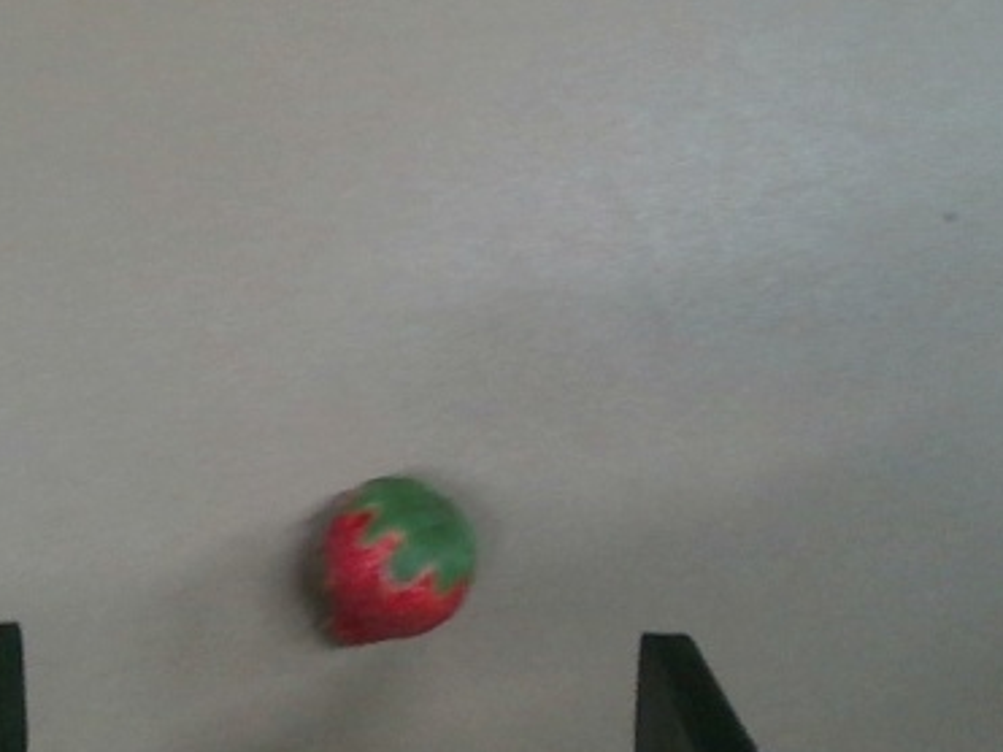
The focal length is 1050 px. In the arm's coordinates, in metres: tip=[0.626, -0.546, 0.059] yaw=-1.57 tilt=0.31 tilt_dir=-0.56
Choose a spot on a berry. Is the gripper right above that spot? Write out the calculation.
Berry: at (398, 558)
Spot straight below the gripper: (304, 636)
Offset right in the image ≈ 0.016 m
Offset up in the image ≈ 0.018 m
Image right, in the arm's axes = (cos(yaw), sin(yaw)) = (cos(-1.57), sin(-1.57)) = (0.001, -1.000)
Image up, in the arm's axes = (-sin(yaw), cos(yaw)) = (1.000, 0.001)
Move = offset right · image right + offset up · image up = 0.016 · (0.001, -1.000) + 0.018 · (1.000, 0.001) = (0.018, -0.016) m
Target = tip + move = (0.626, -0.546) + (0.018, -0.016) = (0.644, -0.562) m
Distance to move = √(0.018² + (-0.016)²) = 0.024 m
Lined up (within 0.02 m)? 0.024 ≥ 0.02, so no
